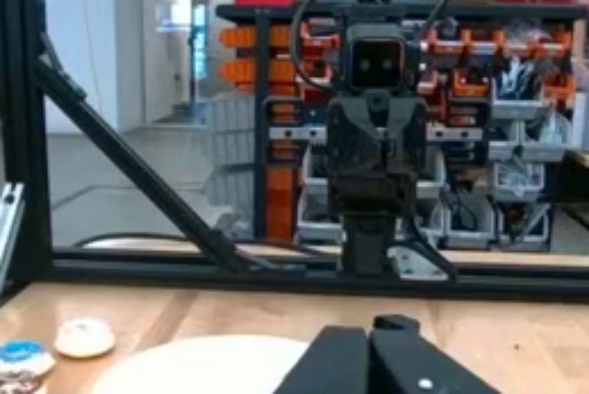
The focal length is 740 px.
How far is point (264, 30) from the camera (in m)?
2.486
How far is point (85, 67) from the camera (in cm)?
479.7
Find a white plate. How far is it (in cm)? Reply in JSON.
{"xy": [185, 392], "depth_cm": 52.3}
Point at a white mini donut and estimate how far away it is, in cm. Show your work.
Location: (85, 338)
Edge pixels: (55, 337), (114, 337)
Size in pixels = 114 − 55 = 59 px
Actual size ≈ 5.0 cm
Distance = focal length × actual size ÷ size in pixels = 740 × 5.0 ÷ 59 = 62.7 cm
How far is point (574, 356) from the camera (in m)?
0.623
